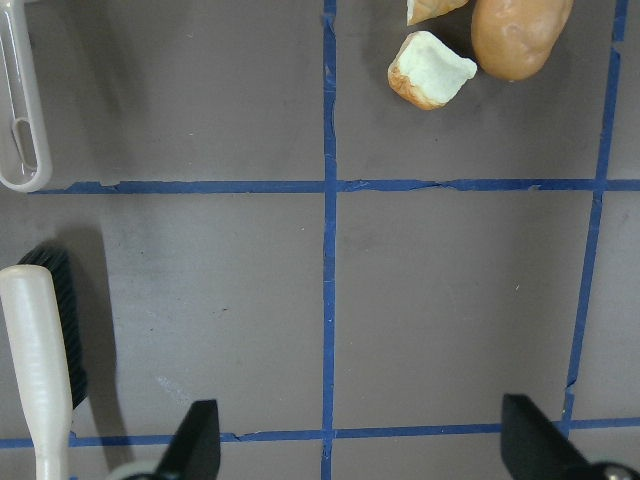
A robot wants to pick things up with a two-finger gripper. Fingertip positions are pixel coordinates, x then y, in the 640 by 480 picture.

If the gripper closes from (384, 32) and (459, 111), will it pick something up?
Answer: Yes

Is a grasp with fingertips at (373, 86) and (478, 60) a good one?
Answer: Yes

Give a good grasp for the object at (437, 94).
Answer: [[382, 49], [460, 102]]

